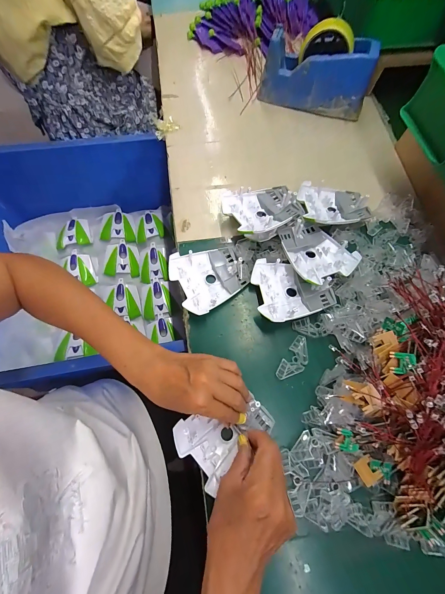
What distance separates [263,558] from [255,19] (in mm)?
934

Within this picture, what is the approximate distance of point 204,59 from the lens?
557mm

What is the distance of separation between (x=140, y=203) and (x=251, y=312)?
0.53 metres

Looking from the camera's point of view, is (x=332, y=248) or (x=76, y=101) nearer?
(x=332, y=248)

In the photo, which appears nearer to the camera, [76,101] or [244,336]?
[244,336]

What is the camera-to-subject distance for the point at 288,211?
40.6 cm

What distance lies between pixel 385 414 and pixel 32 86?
0.86 meters

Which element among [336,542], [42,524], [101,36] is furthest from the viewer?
[101,36]

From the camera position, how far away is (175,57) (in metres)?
0.56

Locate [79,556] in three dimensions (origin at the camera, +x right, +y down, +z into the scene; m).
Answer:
(-0.158, 0.287, 0.276)

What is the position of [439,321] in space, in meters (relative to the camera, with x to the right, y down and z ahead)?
(0.255, 0.028, 0.293)

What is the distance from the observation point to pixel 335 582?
0.907 feet

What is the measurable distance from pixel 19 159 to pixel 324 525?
0.83 metres

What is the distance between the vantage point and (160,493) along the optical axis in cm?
42.7

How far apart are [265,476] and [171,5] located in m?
1.09

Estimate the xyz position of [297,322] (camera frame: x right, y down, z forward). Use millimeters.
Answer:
(111, 37, 369)

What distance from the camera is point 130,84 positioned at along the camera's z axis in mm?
602

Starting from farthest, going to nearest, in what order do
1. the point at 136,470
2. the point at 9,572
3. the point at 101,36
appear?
the point at 101,36, the point at 136,470, the point at 9,572

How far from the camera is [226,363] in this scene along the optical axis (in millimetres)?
300

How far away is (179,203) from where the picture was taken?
43.4 cm

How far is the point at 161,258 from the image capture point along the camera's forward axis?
0.67 meters

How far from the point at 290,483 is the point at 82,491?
0.843 ft

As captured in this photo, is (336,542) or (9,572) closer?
(9,572)
